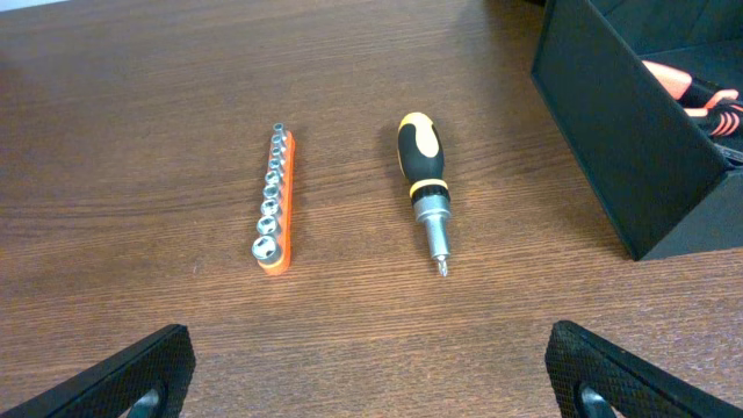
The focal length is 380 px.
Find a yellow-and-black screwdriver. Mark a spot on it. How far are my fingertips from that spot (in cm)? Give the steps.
Where the fingertips would meet: at (368, 343), depth: about 9.5 cm
Yellow-and-black screwdriver: at (419, 144), depth: about 24.8 cm
Ahead = object depth - fingertip depth = 24.8 - 9.5 = 15.3 cm
Right of the fingertips: about 3.2 cm
Down from the fingertips: about -7.7 cm
Total distance = sqrt(ahead^2 + right^2 + down^2) = sqrt(15.3^2 + 3.2^2 + (-7.7)^2) = 17.4 cm
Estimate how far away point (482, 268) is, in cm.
22.5
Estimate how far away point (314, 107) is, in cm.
32.9
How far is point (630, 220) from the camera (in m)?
0.21
